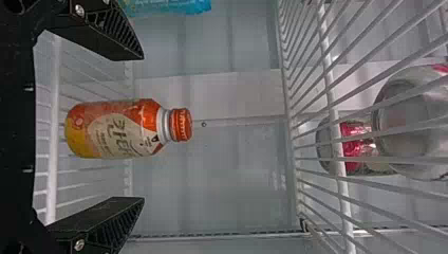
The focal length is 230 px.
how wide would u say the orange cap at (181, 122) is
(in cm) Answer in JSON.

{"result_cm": 2.3}

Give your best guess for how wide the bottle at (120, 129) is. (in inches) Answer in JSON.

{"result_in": 2.4}

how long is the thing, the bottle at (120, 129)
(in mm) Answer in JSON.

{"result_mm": 134}

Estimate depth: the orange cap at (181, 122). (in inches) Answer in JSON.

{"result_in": 9.6}

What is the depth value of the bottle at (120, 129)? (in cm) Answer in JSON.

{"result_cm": 23.1}

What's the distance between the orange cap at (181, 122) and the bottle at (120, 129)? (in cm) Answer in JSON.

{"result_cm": 6.0}

